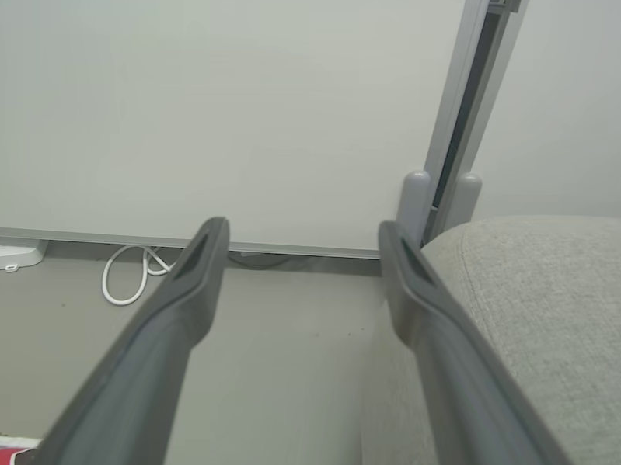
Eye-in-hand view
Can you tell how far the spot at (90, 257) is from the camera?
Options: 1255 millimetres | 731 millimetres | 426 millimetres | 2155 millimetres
731 millimetres
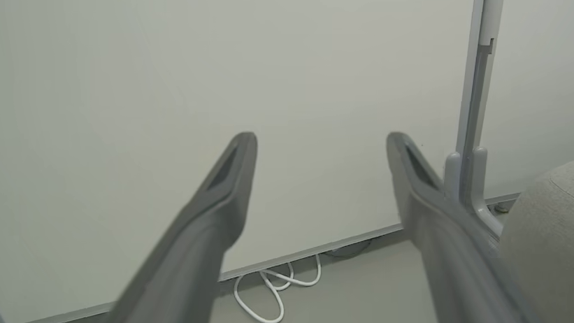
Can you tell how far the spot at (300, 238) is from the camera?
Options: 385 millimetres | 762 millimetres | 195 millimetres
762 millimetres
